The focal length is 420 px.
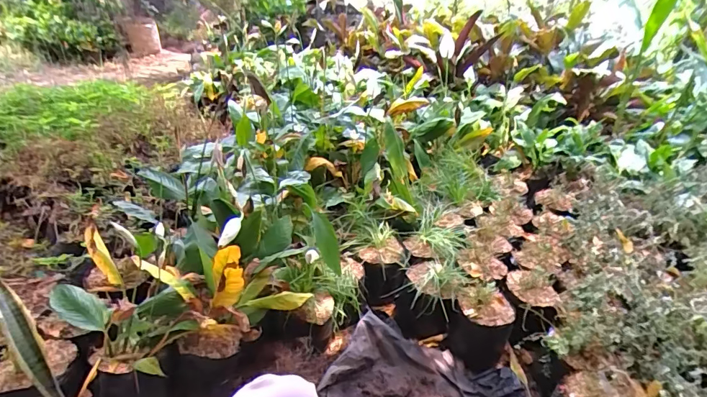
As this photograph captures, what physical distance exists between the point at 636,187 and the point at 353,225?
3.450ft

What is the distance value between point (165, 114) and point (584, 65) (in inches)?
74.21

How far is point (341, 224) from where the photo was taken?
4.241 ft

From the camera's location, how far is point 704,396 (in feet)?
2.64

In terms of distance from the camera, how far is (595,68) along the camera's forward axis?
1784 millimetres

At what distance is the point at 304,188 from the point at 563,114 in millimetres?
1235

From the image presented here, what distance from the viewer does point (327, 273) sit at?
3.509ft

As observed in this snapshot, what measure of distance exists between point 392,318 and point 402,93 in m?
0.97

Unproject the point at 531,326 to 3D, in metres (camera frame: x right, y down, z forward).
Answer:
(0.436, 0.315, 1.029)

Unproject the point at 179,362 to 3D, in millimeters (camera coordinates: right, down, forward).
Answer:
(-371, 349, 896)

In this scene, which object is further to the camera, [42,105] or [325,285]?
[42,105]

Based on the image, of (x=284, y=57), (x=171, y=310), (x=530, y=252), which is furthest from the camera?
(x=284, y=57)

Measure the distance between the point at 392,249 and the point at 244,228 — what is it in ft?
1.42

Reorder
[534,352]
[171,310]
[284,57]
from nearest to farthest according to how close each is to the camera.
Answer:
[171,310], [534,352], [284,57]

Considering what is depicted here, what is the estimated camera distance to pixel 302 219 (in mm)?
1213

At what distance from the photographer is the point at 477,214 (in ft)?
4.71

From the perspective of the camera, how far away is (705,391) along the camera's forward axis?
807mm

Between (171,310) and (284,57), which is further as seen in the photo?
(284,57)

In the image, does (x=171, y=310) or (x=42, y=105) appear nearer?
(x=171, y=310)

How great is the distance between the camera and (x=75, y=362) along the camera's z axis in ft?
2.70

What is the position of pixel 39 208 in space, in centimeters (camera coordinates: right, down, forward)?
(-107.9, 3.3, 144.3)

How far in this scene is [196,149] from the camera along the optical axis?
1.28 metres

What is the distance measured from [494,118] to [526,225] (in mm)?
543
